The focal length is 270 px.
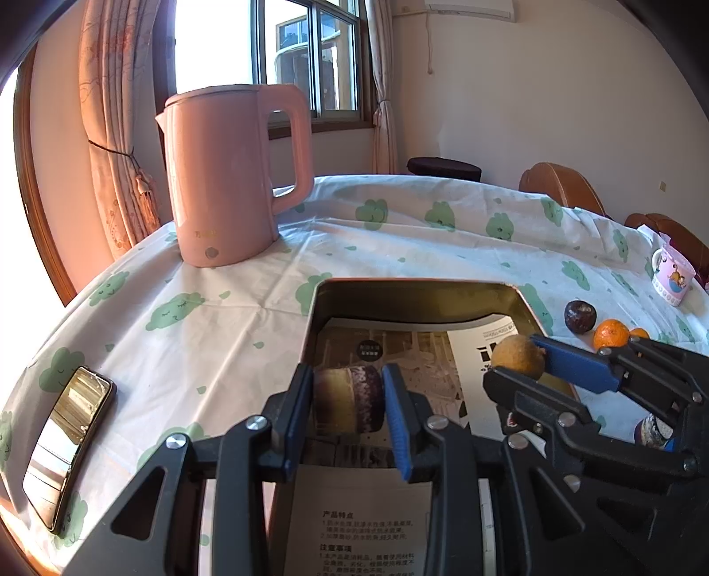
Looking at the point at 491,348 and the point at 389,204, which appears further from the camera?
the point at 389,204

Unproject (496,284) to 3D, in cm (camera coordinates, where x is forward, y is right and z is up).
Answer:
(17.9, 11.1, 1.4)

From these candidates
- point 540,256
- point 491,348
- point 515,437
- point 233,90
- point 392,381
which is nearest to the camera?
point 515,437

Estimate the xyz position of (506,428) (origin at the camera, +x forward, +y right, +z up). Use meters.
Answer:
(0.134, 0.099, -0.078)

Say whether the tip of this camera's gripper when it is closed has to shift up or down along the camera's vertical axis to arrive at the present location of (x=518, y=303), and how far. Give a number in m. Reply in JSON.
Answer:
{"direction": "up", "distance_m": 0.035}

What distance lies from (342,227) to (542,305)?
261mm

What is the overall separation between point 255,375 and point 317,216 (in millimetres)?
263

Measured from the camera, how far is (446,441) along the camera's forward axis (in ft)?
0.224

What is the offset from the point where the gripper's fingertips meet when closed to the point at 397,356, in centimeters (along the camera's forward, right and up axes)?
(5.9, 3.6, -0.3)

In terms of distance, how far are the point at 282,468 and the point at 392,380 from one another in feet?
0.184

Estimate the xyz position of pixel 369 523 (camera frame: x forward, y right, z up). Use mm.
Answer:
(101, 11, -109)

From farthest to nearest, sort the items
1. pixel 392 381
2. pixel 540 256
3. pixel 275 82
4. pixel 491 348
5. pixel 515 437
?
1. pixel 275 82
2. pixel 540 256
3. pixel 491 348
4. pixel 392 381
5. pixel 515 437

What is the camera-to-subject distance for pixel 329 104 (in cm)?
158.3

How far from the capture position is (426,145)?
2.124m

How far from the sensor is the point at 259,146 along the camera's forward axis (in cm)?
26.6

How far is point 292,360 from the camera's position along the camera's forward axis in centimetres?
18.8

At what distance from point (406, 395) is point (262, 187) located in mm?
295

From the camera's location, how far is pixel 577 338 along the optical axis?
0.615 feet

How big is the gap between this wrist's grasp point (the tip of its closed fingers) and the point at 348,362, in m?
0.055

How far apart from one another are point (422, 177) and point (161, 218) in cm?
80.0

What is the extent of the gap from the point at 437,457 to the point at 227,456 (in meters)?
0.059

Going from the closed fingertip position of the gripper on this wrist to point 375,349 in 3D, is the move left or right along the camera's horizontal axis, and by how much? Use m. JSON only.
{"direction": "right", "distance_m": 0.021}

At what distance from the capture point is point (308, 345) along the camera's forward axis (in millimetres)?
151

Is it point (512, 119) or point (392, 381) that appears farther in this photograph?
point (512, 119)

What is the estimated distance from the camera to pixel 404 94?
6.217ft

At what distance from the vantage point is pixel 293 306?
236 mm

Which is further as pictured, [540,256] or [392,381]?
[540,256]
